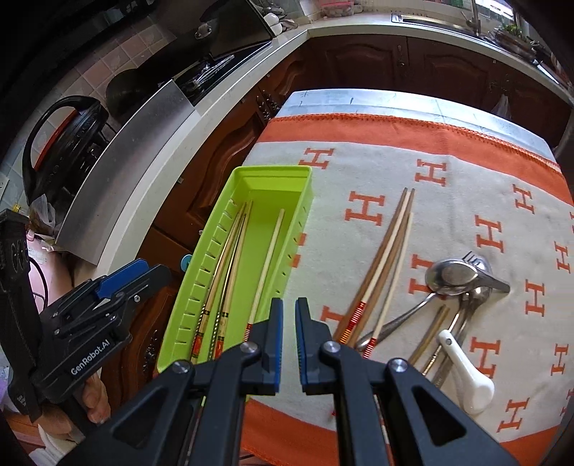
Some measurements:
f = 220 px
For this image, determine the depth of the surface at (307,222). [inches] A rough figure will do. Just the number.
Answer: 11
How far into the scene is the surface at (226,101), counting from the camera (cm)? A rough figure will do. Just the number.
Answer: 35
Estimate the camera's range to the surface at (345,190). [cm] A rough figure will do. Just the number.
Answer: 28
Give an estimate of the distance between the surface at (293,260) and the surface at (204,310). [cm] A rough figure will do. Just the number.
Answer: 13
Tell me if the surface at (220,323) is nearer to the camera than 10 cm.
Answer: no
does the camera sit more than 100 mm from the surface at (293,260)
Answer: yes
